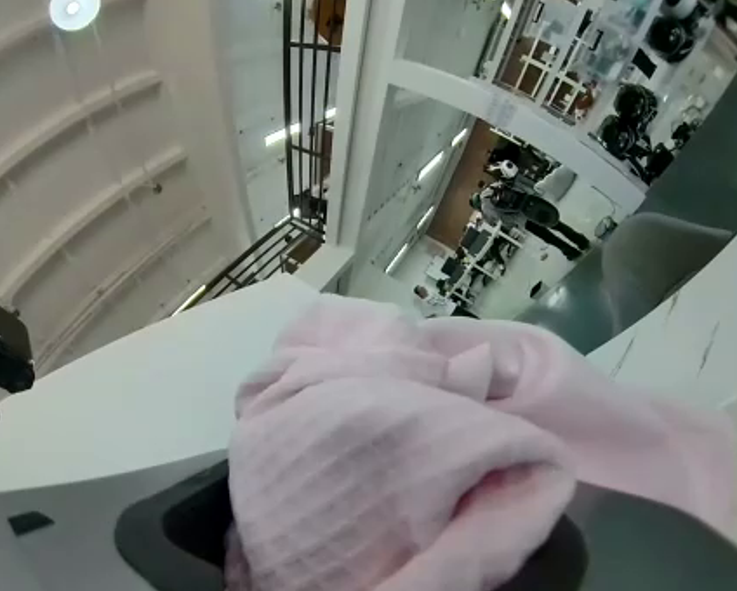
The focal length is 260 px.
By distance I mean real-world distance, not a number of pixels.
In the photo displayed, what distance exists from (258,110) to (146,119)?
2492mm

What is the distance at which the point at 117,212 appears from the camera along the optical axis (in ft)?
11.13

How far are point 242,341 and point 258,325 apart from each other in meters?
0.13

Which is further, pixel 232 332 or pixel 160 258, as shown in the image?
pixel 160 258

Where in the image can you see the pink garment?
[379,492]

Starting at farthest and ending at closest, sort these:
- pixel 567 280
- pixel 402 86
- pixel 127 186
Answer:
pixel 127 186
pixel 567 280
pixel 402 86

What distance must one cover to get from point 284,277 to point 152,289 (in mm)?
5241

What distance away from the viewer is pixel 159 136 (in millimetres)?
3405

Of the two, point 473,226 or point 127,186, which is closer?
point 127,186

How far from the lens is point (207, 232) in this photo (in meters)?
5.51

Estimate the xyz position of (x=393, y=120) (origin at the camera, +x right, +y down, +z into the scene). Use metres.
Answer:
(0.295, -1.864, 2.584)

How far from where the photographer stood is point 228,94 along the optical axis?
9.884ft

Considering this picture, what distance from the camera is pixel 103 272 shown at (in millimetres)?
3569

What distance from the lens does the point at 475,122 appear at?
18.044 ft

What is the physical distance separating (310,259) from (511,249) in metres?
4.75

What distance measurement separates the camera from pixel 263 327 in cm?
138.6

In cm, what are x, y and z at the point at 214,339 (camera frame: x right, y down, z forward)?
(-84.1, 23.3, 128.2)

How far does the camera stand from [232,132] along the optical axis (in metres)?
3.48
